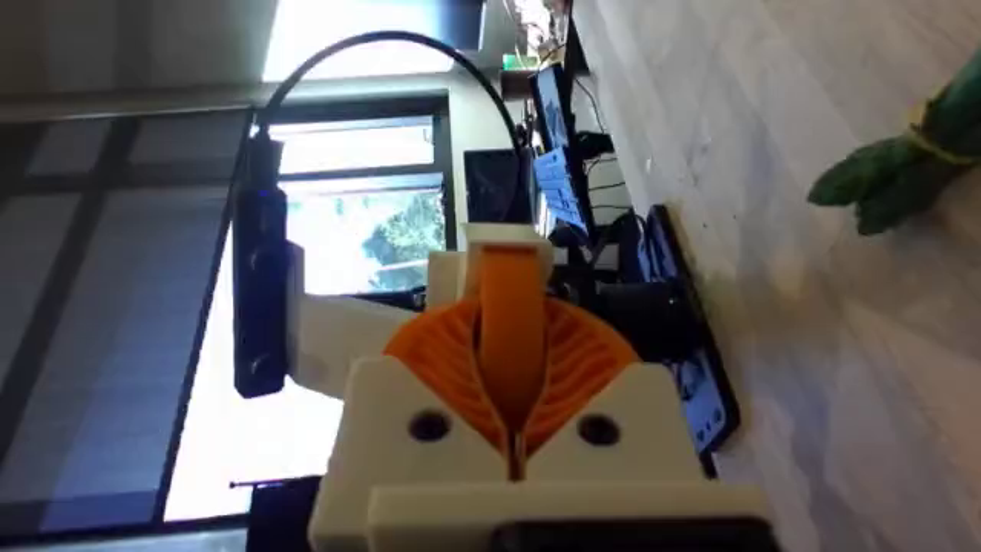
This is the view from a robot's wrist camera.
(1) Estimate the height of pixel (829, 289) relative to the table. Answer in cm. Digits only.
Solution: 0.0
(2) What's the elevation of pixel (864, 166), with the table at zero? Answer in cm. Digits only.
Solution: 2.3
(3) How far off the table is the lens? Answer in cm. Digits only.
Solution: 16.8
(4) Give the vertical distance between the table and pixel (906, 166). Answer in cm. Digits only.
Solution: 1.7
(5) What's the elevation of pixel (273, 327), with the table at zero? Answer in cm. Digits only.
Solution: 29.0
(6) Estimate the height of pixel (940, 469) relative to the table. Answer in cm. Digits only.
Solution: 0.0
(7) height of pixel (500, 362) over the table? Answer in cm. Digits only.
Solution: 16.3
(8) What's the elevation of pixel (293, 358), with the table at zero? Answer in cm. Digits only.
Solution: 28.1
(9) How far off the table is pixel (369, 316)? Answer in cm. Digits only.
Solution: 22.9
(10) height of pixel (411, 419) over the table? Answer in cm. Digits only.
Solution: 17.9
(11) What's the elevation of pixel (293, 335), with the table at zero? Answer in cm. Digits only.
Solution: 27.9
